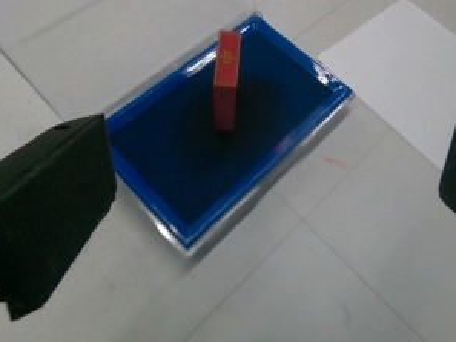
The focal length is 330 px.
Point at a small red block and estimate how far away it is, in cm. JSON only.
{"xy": [226, 71], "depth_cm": 15.1}
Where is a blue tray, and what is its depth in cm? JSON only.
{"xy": [192, 169], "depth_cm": 17.5}
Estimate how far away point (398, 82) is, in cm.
22.8
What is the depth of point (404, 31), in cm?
24.8
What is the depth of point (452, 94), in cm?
22.8
